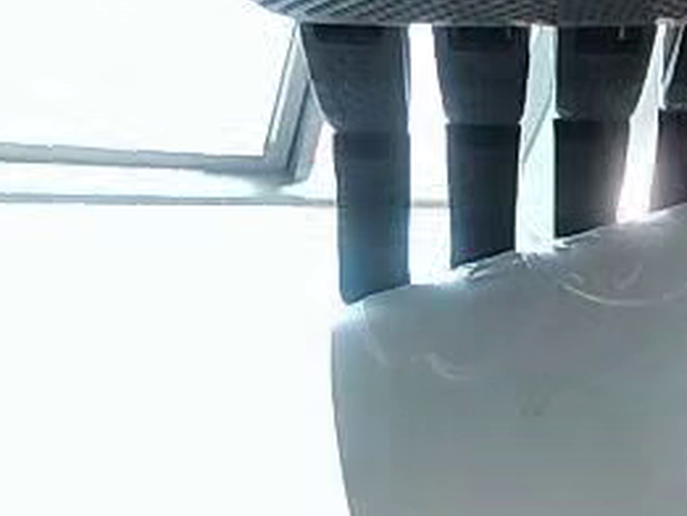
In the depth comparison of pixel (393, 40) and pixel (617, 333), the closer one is pixel (617, 333).
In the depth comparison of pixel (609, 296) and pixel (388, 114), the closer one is pixel (609, 296).
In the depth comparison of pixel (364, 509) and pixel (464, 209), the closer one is pixel (364, 509).
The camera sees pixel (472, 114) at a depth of 139 mm.
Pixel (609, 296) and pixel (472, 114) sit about 53 mm from each other.
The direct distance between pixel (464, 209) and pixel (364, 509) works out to 63 mm.
